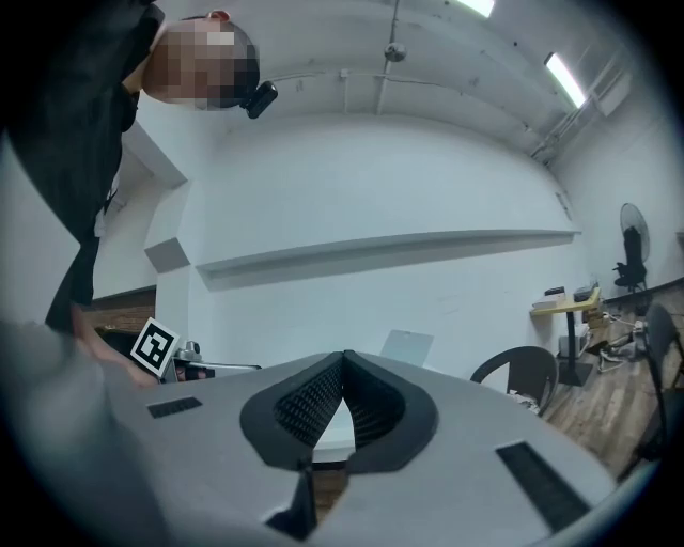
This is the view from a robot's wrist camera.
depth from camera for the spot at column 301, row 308 Maybe 95.8 cm.
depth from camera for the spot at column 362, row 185 Maybe 102.5 cm.
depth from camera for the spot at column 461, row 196 Maybe 105.0 cm.
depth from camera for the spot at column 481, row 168 Maybe 119.1 cm.
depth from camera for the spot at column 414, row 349 Maybe 50.7 cm.
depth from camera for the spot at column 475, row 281 Maybe 102.8 cm.
